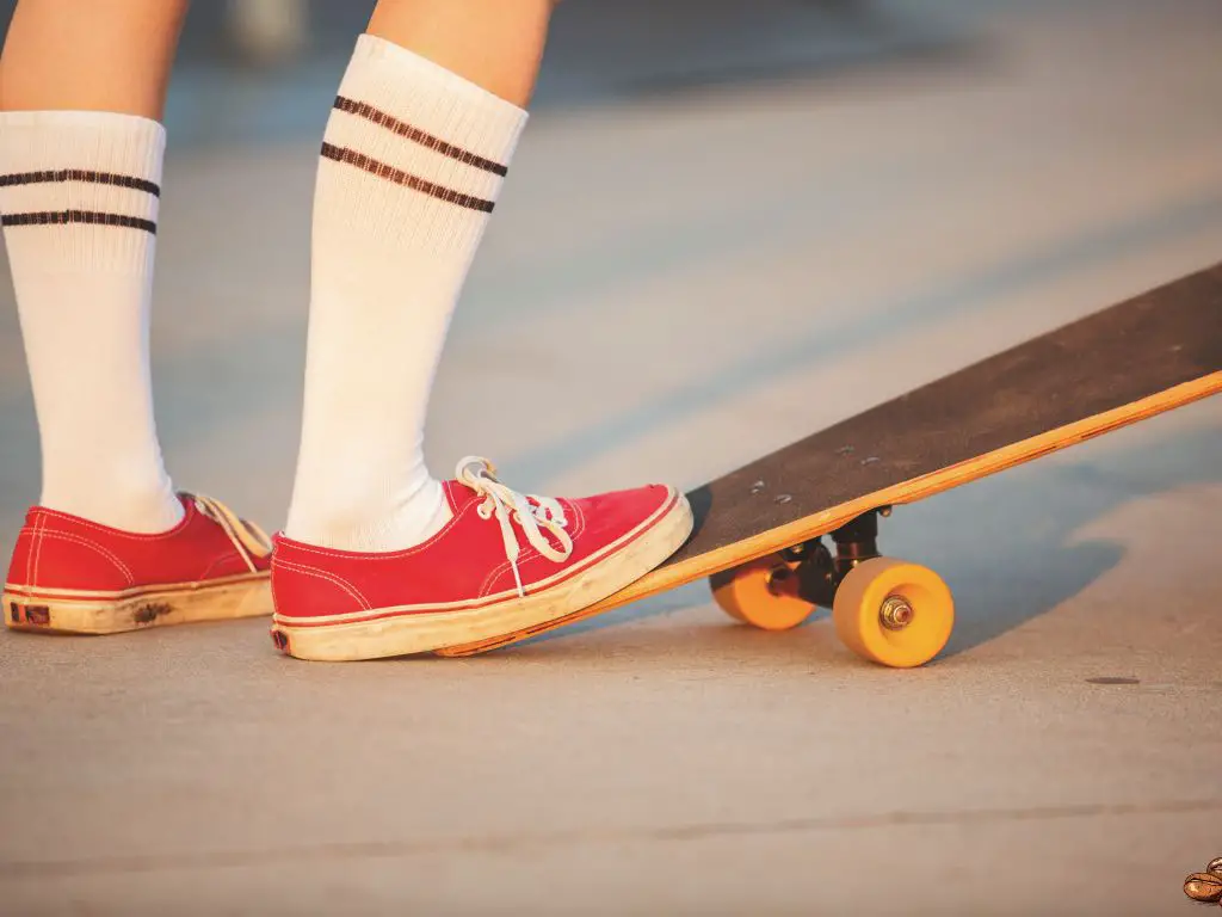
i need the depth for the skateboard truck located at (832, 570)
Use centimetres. 140.1
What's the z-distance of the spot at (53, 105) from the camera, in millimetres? 1365
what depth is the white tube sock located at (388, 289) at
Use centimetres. 124.9
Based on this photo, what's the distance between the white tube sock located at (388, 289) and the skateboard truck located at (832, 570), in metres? 0.334
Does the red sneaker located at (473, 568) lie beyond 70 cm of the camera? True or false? True.
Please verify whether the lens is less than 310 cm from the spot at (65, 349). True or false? True.
